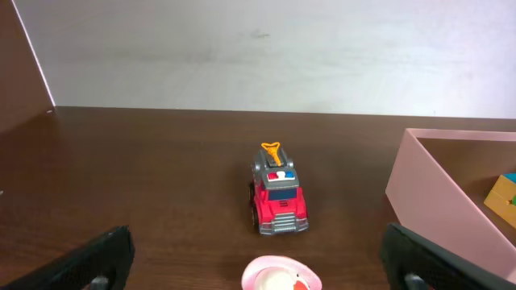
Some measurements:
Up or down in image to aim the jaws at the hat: down
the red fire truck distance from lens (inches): 11.7
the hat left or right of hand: right
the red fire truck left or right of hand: right
